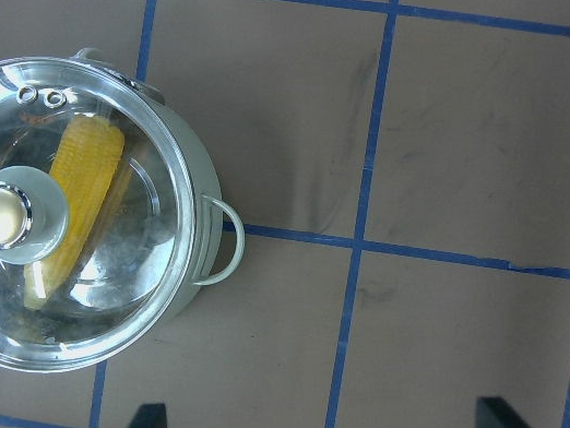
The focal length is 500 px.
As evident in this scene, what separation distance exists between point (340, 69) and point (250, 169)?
0.135 m

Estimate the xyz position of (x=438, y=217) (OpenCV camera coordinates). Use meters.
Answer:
(0.154, 0.004, 0.507)

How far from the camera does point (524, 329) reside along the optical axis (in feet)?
1.663

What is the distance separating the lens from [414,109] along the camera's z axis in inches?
19.90

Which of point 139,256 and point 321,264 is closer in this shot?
point 139,256

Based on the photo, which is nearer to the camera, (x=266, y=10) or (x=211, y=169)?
(x=211, y=169)

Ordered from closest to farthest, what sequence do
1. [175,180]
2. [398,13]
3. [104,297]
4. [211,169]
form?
[175,180], [104,297], [211,169], [398,13]

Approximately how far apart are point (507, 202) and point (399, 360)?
0.633ft

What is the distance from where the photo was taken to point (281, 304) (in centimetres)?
51.5

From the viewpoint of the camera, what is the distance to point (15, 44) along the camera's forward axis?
51.9 cm

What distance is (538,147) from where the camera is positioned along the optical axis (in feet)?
1.648

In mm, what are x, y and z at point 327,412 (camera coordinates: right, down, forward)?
(43, 204, 516)

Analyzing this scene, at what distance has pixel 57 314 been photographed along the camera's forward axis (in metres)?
0.429

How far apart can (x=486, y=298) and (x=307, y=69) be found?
293 millimetres

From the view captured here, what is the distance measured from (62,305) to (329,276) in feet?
0.821

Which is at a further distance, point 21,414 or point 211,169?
point 21,414

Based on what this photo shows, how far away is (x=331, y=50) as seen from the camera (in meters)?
0.507

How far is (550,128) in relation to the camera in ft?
1.645

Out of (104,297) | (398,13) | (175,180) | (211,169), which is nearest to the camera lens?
(175,180)

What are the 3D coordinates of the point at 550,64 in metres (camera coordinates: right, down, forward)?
(0.263, -0.147, 0.500)

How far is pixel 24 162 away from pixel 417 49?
38.8 centimetres

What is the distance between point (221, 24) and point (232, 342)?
0.323m

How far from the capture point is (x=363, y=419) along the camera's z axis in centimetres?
51.5
